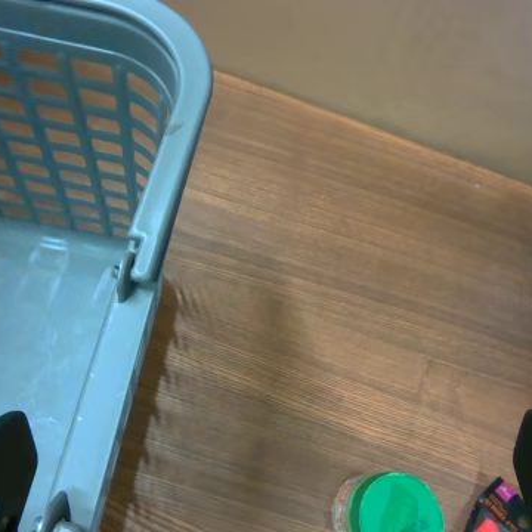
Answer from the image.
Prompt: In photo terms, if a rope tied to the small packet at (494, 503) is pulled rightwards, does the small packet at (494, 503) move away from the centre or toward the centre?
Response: away from the centre

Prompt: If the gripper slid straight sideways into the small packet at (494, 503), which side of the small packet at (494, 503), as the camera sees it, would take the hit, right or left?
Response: left

